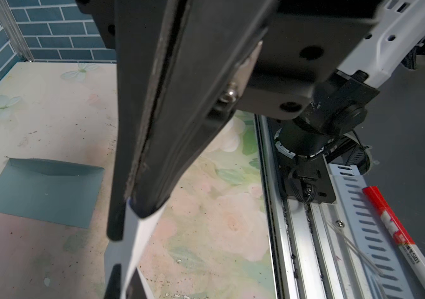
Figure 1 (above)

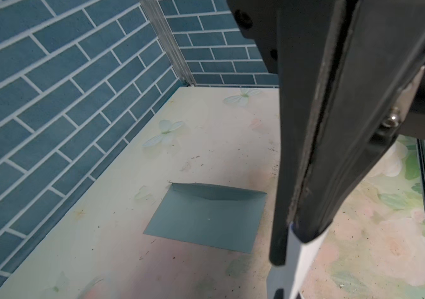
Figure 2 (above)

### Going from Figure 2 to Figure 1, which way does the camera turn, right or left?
Right

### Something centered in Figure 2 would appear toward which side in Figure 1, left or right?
Left

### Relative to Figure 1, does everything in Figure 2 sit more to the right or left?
Right

